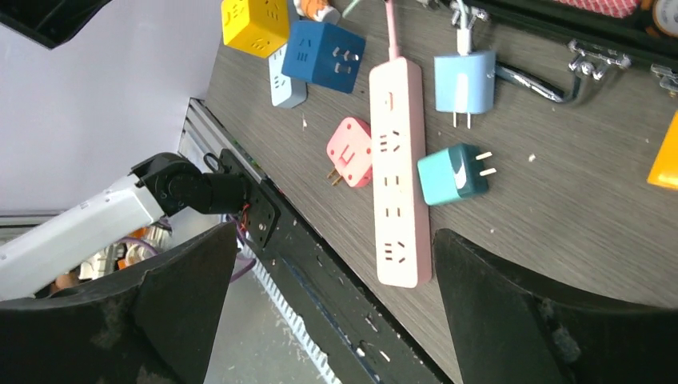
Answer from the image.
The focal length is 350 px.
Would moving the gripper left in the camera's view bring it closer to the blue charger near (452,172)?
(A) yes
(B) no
(B)
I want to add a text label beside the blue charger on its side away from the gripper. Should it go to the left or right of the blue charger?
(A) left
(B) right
(B)
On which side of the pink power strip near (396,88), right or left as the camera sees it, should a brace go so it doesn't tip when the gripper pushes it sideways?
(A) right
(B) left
(A)
